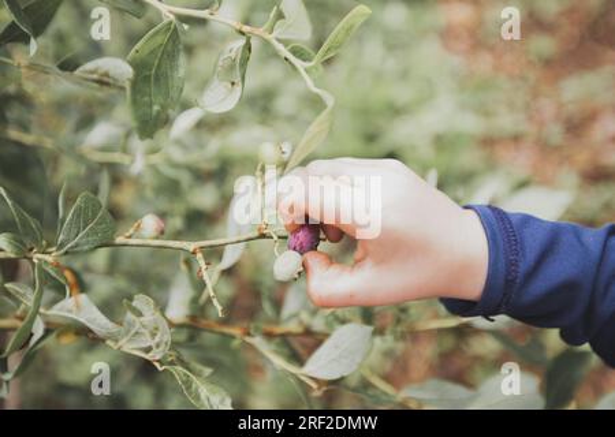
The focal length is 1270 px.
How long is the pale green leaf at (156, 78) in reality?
~0.051 metres

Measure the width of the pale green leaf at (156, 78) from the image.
~0.021 metres

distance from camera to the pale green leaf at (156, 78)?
~0.542 metres

